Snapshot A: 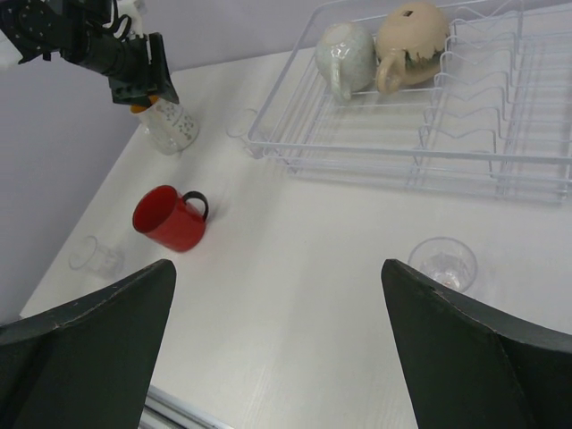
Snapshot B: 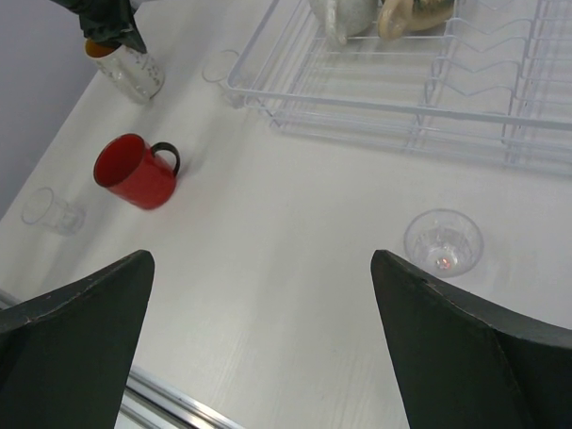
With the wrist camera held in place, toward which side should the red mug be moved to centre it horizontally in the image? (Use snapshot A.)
right

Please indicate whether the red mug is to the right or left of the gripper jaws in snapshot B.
left

